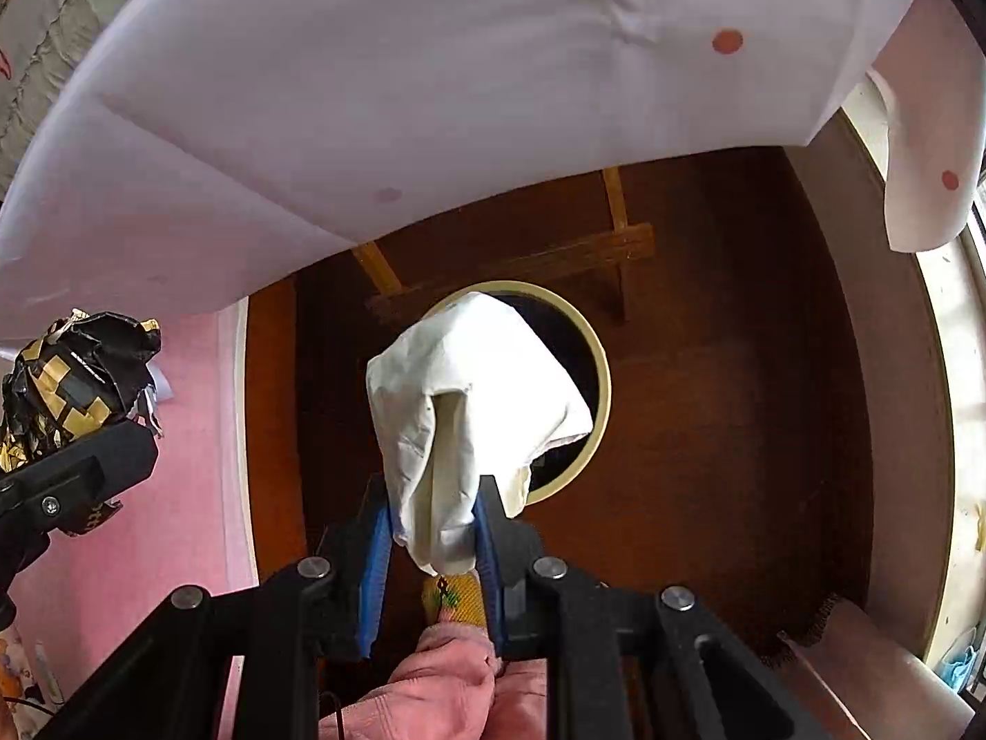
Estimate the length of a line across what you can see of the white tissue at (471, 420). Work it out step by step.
True span ≈ 5.9 cm
Edges: (388, 491), (551, 353)
Apparent span = sqrt((551 - 388)^2 + (491 - 353)^2) = 214 px
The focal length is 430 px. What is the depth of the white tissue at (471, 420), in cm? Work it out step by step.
Distance = focal length * true span / apparent span = 430 * 5.9 / 214 = 11.9 cm
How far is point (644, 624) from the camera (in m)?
0.061
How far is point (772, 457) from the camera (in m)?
0.503
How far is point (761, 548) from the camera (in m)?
0.489
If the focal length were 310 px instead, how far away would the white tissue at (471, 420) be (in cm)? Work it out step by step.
Distance = focal length * true span / apparent span = 310 * 5.9 / 214 = 8.5 cm
